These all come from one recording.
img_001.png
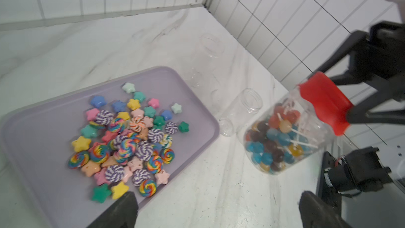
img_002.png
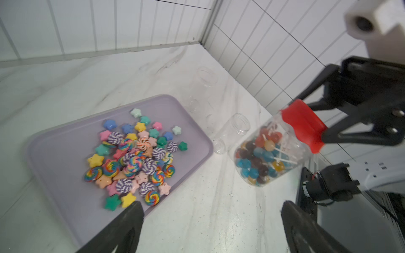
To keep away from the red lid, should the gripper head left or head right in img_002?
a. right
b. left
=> b
